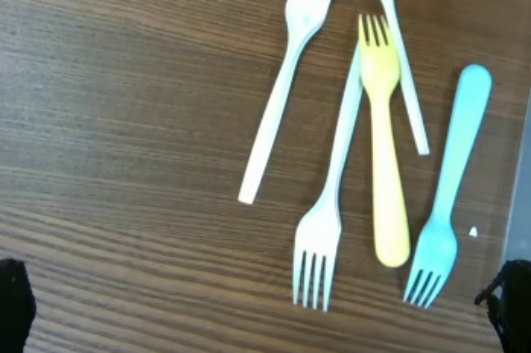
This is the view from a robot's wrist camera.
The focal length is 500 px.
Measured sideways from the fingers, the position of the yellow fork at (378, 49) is seven centimetres right.
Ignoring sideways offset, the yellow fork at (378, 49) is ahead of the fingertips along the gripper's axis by twenty-three centimetres.
